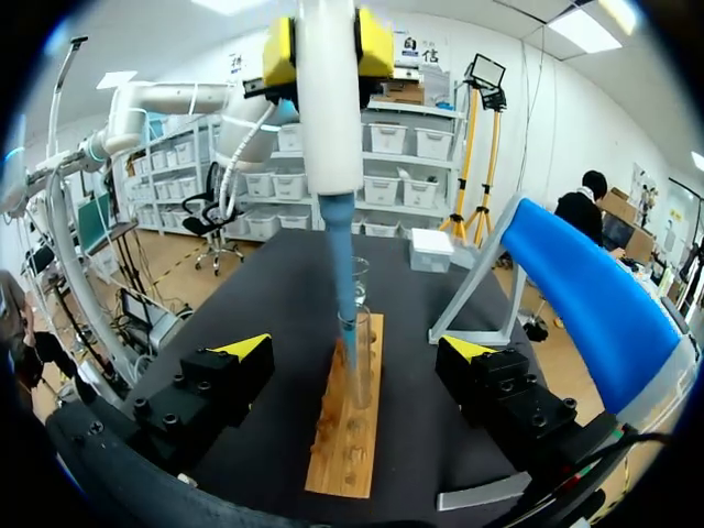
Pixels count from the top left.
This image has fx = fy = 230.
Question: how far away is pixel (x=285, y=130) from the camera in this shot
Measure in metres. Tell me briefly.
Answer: 1.67 meters.

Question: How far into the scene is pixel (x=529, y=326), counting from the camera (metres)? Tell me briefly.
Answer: 1.32 meters, roughly.

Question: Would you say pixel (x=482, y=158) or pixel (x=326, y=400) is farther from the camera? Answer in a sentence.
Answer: It's pixel (x=482, y=158).

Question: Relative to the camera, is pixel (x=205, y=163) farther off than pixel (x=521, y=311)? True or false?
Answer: true

